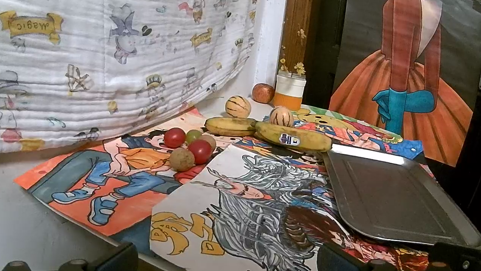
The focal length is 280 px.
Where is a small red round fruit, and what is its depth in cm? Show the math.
Pixel: (200, 149)
Opposite edges: (195, 140), (207, 161)
Apparent size = sqrt((207 - 195)^2 + (161 - 140)^2) = 24 px
Real size: about 3.0 cm
Depth = focal length * real size / apparent size = 280 * 3.0 / 24 = 35.0 cm
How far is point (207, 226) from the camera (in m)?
0.222
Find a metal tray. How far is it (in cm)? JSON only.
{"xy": [387, 199], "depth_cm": 33.1}
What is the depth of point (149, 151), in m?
0.362
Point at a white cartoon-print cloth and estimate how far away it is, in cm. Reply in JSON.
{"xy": [76, 27], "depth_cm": 22.7}
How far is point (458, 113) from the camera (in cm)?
78.7
